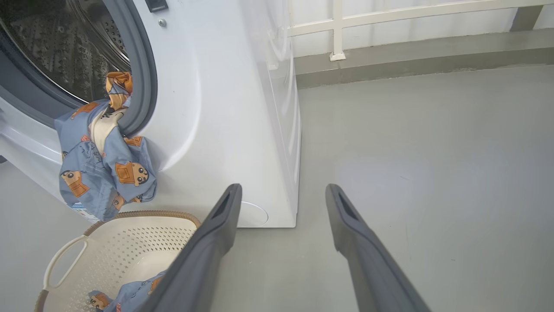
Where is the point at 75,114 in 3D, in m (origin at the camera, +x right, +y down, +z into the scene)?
(-0.331, -0.067, 0.343)

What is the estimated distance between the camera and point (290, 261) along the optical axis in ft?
1.413

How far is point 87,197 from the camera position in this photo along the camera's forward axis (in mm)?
346

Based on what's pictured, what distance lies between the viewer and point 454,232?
15.97 inches

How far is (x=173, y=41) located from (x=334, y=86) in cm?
80.3

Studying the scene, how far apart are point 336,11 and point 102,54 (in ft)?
2.664

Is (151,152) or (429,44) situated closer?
(151,152)

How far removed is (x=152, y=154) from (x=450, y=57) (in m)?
1.086

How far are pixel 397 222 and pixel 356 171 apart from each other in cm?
16.2

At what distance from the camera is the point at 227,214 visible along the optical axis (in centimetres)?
8.0

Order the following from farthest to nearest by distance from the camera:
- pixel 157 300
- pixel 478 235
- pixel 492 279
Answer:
pixel 478 235 > pixel 492 279 > pixel 157 300

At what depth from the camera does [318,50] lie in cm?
100.1

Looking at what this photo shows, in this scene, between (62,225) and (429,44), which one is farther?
(429,44)

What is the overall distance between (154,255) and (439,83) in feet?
3.582

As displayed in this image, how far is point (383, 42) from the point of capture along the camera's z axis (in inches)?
39.80

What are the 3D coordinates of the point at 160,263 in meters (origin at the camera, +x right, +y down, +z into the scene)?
(-0.267, 0.251, 0.488)

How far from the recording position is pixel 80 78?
1.624 feet

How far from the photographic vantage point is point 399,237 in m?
0.422

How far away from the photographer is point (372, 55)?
92.9cm

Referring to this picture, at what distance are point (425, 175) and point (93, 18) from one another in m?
0.896

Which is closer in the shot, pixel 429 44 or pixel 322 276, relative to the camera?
pixel 322 276

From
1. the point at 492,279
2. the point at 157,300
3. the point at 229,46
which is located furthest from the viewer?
the point at 492,279

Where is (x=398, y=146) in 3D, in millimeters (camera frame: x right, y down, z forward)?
(348, -24, 605)
